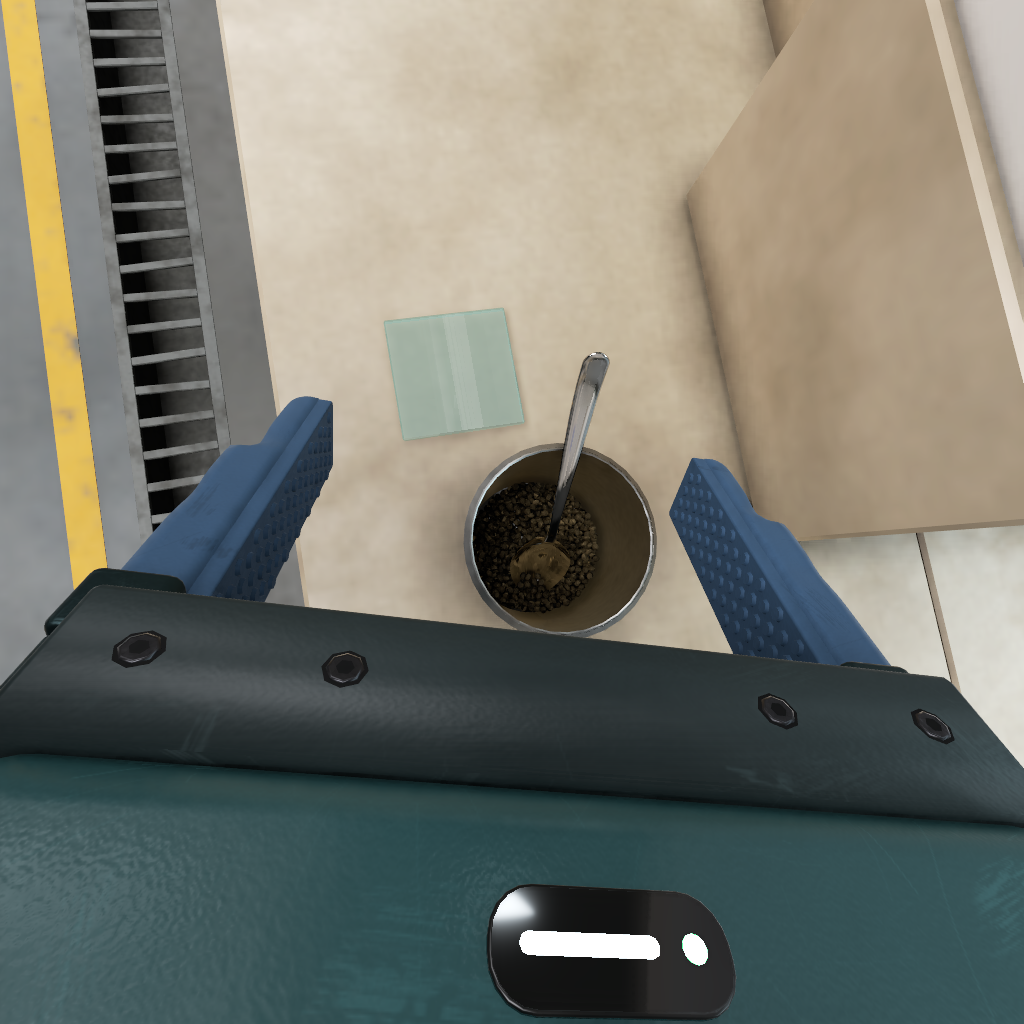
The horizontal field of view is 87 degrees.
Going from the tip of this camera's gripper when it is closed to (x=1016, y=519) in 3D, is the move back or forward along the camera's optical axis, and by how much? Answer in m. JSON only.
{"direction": "forward", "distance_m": 0.079}

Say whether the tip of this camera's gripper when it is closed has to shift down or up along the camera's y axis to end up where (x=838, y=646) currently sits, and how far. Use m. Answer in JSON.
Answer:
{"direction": "down", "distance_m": 0.038}

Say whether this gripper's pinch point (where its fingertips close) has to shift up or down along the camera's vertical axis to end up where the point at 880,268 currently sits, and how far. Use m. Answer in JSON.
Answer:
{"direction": "up", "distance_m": 0.110}

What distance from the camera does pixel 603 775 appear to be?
0.176 ft

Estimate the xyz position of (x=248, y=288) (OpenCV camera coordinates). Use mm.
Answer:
(-634, -538, 1302)

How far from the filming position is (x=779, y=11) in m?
0.454

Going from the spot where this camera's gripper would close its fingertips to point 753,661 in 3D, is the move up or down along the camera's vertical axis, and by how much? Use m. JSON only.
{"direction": "down", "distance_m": 0.034}

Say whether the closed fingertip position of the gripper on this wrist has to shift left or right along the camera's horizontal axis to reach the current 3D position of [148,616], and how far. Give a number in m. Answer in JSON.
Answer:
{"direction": "left", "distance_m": 0.040}

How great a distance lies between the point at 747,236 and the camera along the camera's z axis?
0.373 meters

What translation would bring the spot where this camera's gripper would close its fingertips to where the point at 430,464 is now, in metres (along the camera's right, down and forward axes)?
(-0.060, -0.020, 0.241)

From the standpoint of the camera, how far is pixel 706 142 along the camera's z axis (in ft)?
1.473

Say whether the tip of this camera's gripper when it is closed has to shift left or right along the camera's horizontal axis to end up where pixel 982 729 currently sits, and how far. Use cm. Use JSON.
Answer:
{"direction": "right", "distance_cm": 5.9}

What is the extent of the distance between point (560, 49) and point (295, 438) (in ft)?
1.604

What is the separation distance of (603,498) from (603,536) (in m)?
0.039

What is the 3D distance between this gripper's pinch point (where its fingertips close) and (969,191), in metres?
0.239

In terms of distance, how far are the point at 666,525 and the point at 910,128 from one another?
25.6 centimetres

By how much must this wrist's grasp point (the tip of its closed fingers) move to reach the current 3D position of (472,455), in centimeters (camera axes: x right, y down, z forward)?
(-2.9, -2.7, 24.5)

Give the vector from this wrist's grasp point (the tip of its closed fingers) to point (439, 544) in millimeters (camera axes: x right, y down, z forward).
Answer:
(-52, 38, 236)

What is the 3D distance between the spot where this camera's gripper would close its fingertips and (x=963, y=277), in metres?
0.231

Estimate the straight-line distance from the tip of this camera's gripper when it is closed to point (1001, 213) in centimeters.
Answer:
23.9
